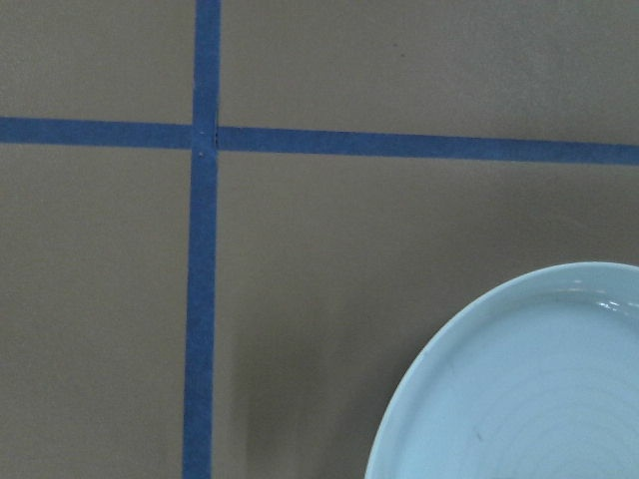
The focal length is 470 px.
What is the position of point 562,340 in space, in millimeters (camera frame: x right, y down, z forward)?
(100, 38, 192)

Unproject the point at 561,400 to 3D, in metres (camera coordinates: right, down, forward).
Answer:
(0.098, 0.062, 0.190)

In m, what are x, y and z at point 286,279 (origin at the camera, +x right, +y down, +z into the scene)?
(-0.013, 0.012, 0.186)

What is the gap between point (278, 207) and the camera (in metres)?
0.190

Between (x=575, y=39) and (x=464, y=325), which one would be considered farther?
(x=575, y=39)

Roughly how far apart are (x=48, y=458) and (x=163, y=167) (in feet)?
0.370

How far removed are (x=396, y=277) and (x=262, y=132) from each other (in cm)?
8.1

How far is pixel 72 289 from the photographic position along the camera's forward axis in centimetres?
17.4

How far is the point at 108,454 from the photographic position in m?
0.167

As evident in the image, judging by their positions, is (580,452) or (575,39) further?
(575,39)

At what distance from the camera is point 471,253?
0.654ft

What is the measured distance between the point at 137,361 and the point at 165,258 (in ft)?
0.129

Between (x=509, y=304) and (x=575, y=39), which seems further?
(x=575, y=39)

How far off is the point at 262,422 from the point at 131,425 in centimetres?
4.7

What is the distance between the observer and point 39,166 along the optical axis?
0.178 m

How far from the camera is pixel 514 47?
21.7 centimetres

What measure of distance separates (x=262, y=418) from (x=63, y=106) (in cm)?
14.3

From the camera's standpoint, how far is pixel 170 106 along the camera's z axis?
0.620 ft

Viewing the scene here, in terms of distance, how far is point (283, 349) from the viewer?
182 mm

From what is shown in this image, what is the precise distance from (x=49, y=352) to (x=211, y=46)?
0.135 metres

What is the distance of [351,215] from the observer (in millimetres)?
194
